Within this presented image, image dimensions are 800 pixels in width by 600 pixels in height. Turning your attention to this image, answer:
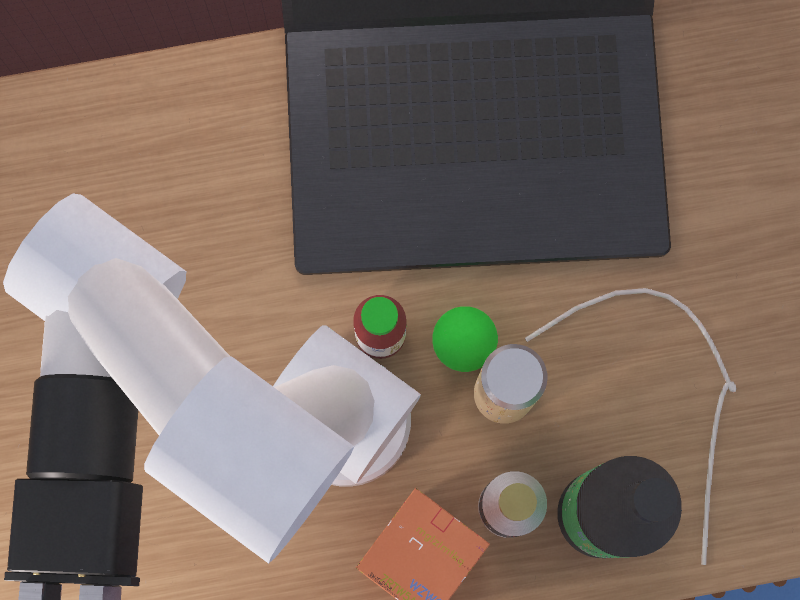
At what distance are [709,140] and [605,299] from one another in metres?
0.17

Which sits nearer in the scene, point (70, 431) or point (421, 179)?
point (70, 431)

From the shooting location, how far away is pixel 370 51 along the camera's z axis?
1475 mm

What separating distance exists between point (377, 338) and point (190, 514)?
0.766 feet

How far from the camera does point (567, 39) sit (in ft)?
4.85

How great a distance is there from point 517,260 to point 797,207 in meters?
0.26

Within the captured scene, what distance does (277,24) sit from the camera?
216.7 centimetres

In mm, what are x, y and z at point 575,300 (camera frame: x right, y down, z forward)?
(156, 0, 1452)

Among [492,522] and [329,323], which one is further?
[329,323]

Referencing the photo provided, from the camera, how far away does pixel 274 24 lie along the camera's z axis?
85.25 inches

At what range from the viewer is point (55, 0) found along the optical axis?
1943mm

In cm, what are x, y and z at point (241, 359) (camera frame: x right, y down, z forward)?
(-14.0, 5.2, 144.3)

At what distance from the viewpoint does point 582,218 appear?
4.764ft

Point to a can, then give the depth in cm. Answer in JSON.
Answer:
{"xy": [510, 383], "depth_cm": 130.6}

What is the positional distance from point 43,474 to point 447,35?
0.60 metres

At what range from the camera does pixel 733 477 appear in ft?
4.68

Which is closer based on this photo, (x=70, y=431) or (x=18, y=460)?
(x=70, y=431)

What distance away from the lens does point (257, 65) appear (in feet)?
4.88

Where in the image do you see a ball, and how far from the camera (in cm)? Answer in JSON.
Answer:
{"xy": [464, 338], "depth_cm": 138.9}
